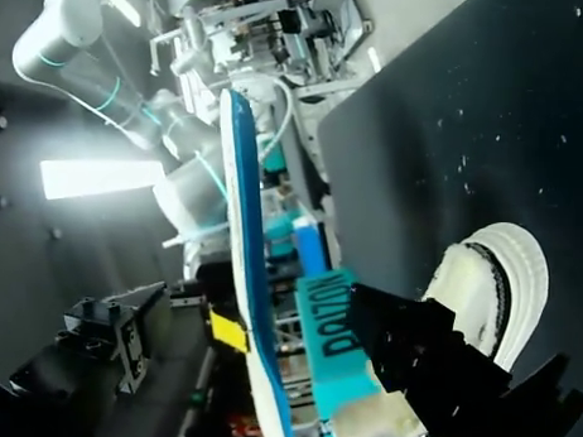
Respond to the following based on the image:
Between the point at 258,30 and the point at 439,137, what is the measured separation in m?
4.268

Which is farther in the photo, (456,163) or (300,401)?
(300,401)

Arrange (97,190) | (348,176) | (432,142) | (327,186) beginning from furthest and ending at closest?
(97,190)
(327,186)
(348,176)
(432,142)

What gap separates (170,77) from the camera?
4298 millimetres

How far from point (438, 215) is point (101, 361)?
0.876 ft

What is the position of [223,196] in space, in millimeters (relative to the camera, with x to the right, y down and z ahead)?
(-104, -34, 402)

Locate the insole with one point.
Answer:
(244, 263)

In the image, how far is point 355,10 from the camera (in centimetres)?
131.2

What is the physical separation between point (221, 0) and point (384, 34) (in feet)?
4.981

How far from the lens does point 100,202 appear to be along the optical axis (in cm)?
261.6

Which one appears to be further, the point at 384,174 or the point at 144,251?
the point at 144,251

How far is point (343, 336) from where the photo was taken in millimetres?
442

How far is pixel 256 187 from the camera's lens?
11.2cm

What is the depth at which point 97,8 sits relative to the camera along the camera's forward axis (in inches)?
10.38

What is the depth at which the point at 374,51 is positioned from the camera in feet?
4.843

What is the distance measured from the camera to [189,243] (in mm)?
396

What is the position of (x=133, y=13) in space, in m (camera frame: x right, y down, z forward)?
(-2.269, -3.043, 2.551)

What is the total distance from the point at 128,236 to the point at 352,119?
143.95 inches
